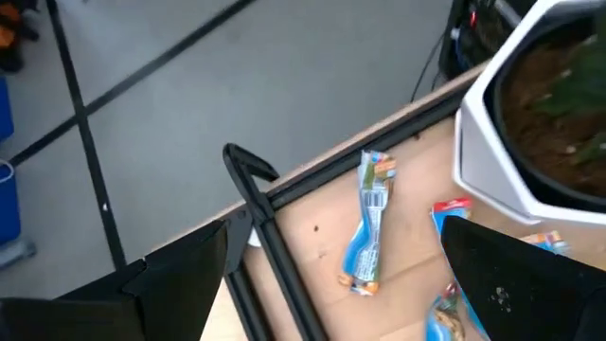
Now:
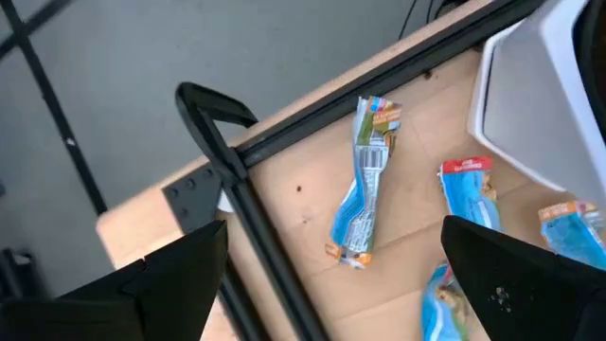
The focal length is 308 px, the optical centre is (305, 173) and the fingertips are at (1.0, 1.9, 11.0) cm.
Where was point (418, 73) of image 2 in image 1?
[409, 135]
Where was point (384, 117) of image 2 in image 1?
[383, 167]
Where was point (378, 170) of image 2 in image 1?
[380, 209]
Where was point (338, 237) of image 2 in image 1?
[348, 267]
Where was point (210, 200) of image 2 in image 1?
[242, 236]
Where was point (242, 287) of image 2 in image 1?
[264, 316]
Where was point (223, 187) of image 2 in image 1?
[254, 224]
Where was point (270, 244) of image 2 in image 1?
[290, 275]
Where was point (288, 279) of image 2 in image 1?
[305, 307]
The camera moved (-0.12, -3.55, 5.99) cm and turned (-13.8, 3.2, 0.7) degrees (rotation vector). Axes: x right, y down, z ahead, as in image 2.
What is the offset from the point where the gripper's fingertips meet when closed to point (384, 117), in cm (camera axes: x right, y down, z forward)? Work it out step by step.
Same point in image 1: (383, 167)
Lens distortion: small
With the camera's turn undone = (383, 167) rotated by (13.8, -3.2, -0.7) degrees = (367, 91)
Parallax in y = 91 - 117 = -26 px
Pixels from centre = 91 - 173 = -82 px
Depth = (focal length · move down - pixels from centre · move ahead) / parallax = (308 · (-3.55) - (-82) · 5.99) / (-26) = (-1093.4 - (-491.18)) / (-26) = -602.22 / (-26) = 23.2 cm
Right of the camera = (x - centre x) · depth / focal length = (384 - 305) · 23.2 / 308 = 6.0 cm
Down from the camera = (y - centre y) · depth / focal length = (117 - 173) · 23.2 / 308 = -4.2 cm
Offset = (right, down, depth) - fingertips = (6.0, -4.2, 23.2) - (1.0, 1.9, 11.0) = (5.0, -6.1, 12.2) cm
Between the fingers? no
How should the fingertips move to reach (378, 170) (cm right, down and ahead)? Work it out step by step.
Same point in image 1: (380, 209)
Lens distortion: small
With the camera's turn undone = (380, 209) rotated by (13.8, -3.2, -0.7) degrees = (362, 134)
Parallax in y = 134 - 170 = -36 px
Pixels from centre = 134 - 173 = -39 px
Depth = (focal length · move down - pixels from centre · move ahead) / parallax = (308 · (-3.55) - (-39) · 5.99) / (-36) = (-1093.4 - (-233.61)) / (-36) = -859.79 / (-36) = 23.9 cm
Right of the camera = (x - centre x) · depth / focal length = (378 - 305) · 23.9 / 308 = 5.7 cm
Down from the camera = (y - centre y) · depth / focal length = (170 - 173) · 23.9 / 308 = -0.2 cm
Offset = (right, down, depth) - fingertips = (5.7, -0.2, 23.9) - (1.0, 1.9, 11.0) = (4.7, -2.1, 12.9) cm
Between the fingers? no
